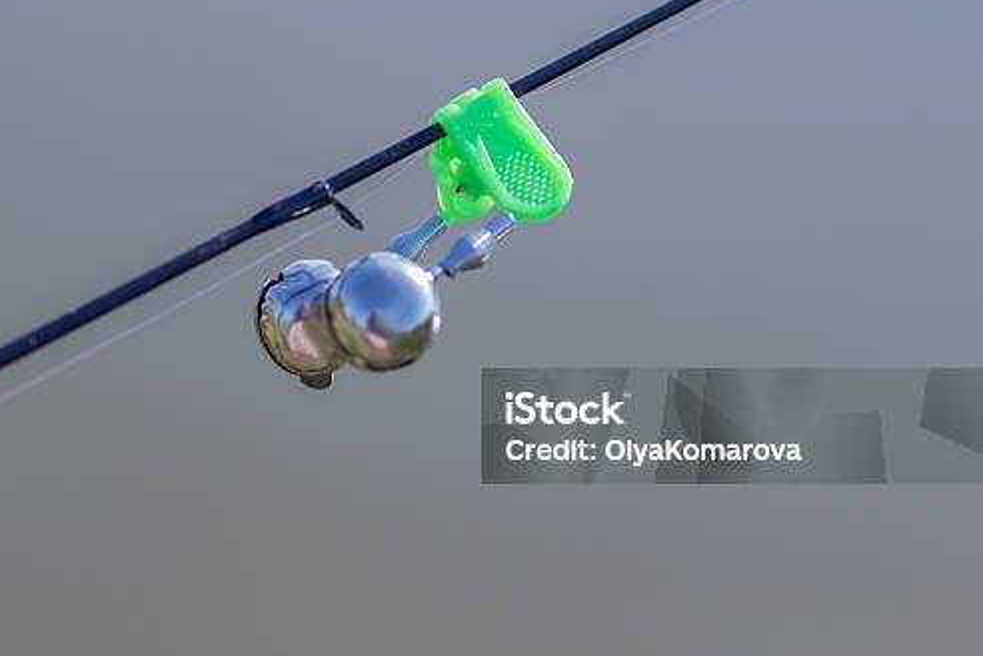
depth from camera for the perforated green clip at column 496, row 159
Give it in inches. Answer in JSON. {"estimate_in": 13}
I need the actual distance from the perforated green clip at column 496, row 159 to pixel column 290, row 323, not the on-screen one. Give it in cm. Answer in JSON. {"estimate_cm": 4}
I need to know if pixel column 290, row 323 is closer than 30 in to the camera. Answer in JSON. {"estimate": true}
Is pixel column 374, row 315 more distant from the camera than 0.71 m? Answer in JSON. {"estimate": false}
